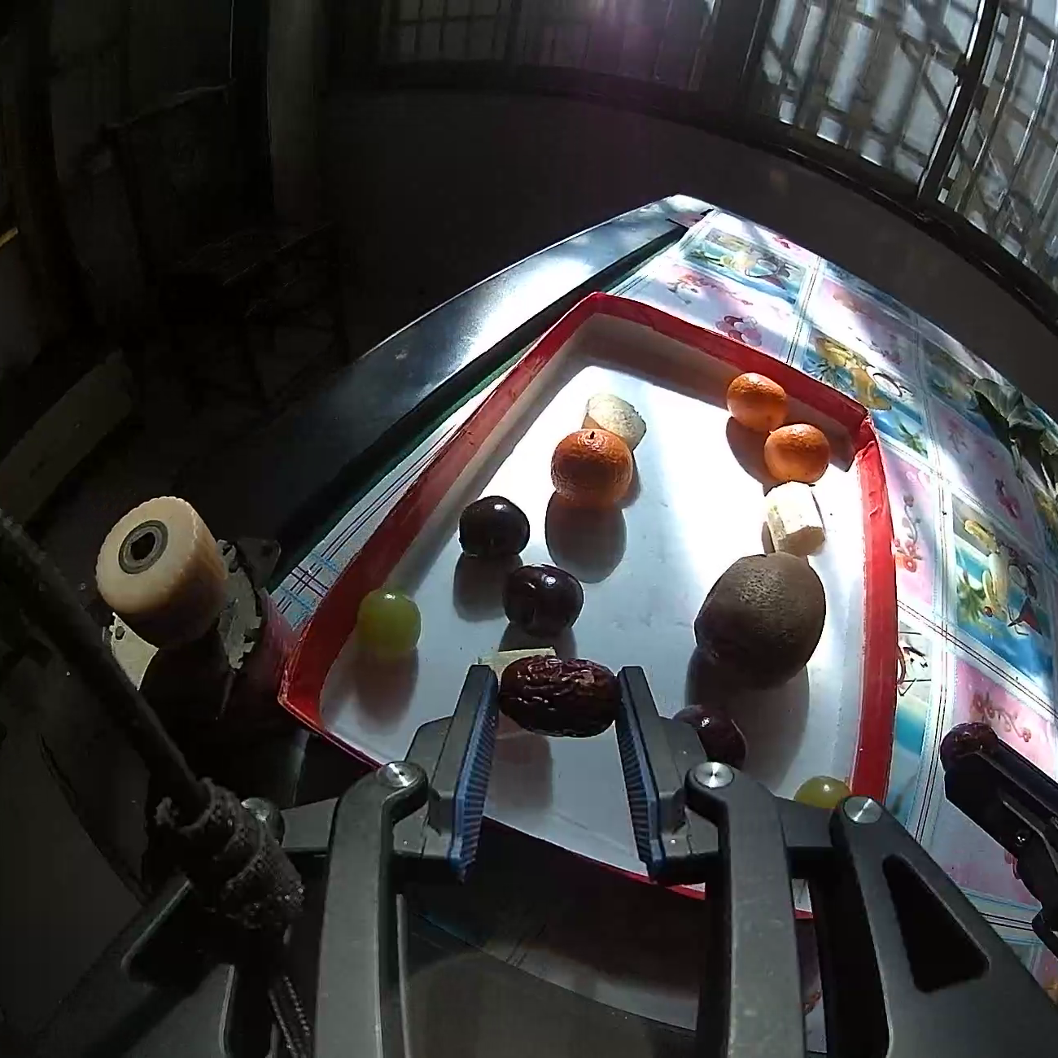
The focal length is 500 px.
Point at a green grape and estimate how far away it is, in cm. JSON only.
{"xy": [387, 615], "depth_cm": 16.0}
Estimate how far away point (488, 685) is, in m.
0.111
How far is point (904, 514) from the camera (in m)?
0.265
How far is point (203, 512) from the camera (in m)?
0.189
